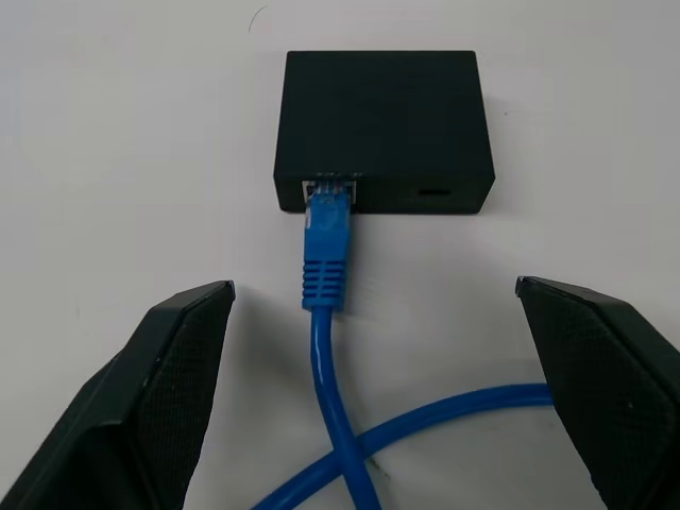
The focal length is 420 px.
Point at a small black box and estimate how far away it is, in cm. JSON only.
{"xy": [390, 122], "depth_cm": 11.3}
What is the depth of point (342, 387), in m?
0.102
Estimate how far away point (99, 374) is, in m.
0.063
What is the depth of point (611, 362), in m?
0.067
